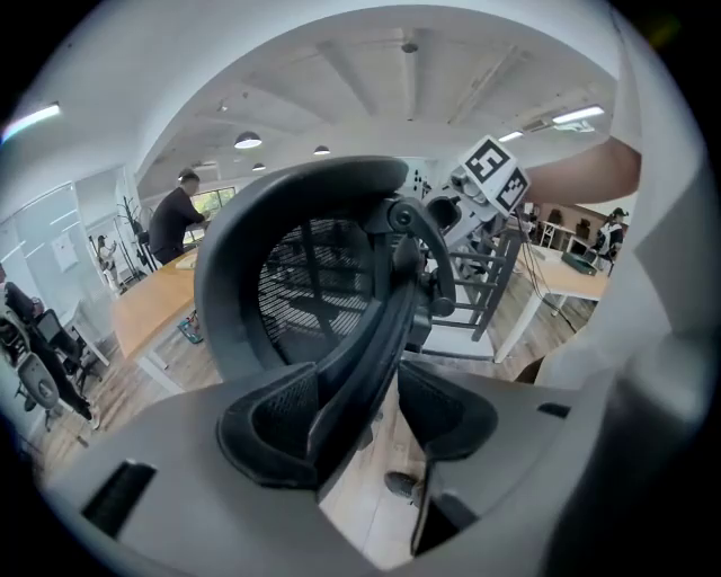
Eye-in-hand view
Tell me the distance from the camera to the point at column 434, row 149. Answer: approx. 497.2 centimeters
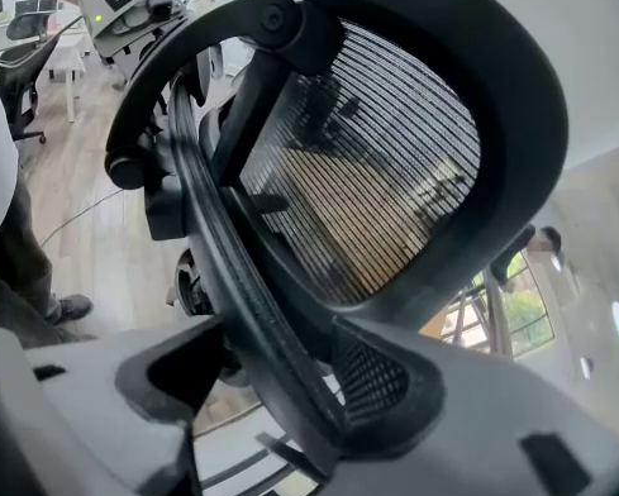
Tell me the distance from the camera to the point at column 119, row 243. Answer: approx. 76.5 centimeters
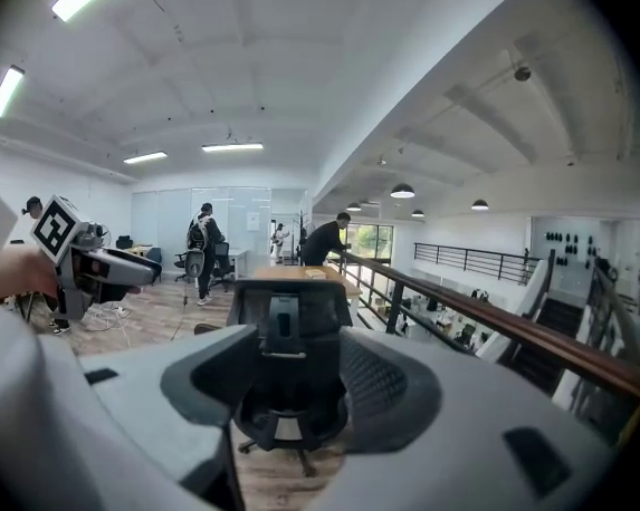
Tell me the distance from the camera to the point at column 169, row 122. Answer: approx. 215.9 centimeters
